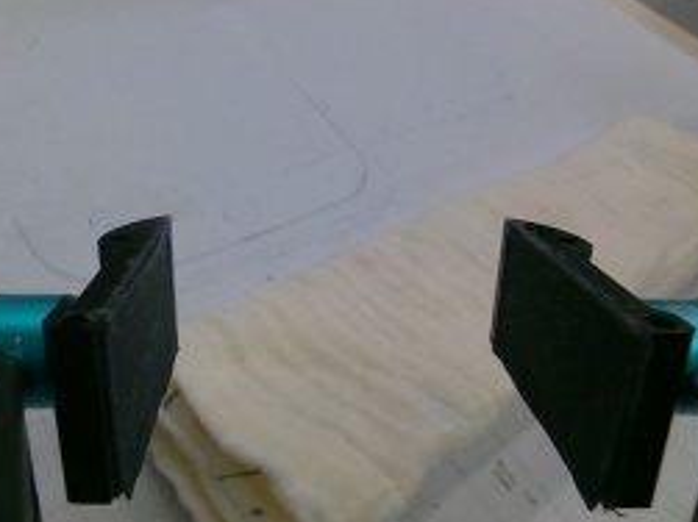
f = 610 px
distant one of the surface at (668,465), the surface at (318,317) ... the surface at (668,465)
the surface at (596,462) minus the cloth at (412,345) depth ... -0.103 metres
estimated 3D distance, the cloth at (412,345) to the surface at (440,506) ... 0.046 metres
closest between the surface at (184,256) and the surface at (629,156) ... the surface at (184,256)
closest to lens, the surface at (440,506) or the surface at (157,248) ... the surface at (157,248)
